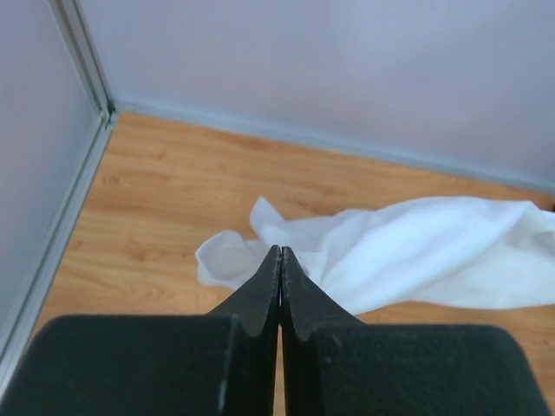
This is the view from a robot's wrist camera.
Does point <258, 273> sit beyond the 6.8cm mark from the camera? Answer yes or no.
yes
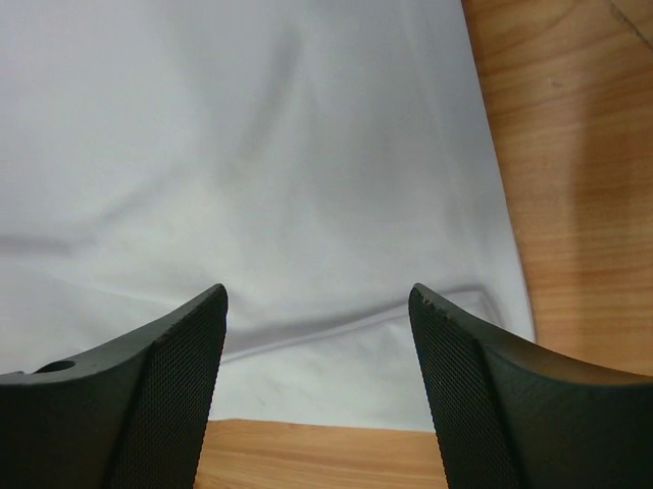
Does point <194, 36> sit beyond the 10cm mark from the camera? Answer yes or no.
yes
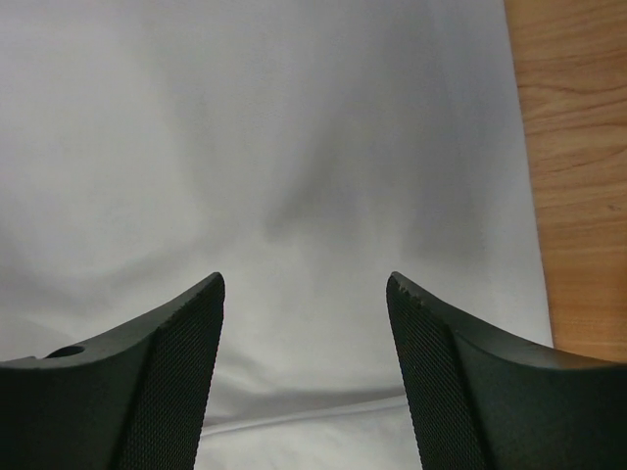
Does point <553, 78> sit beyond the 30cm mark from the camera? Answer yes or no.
no
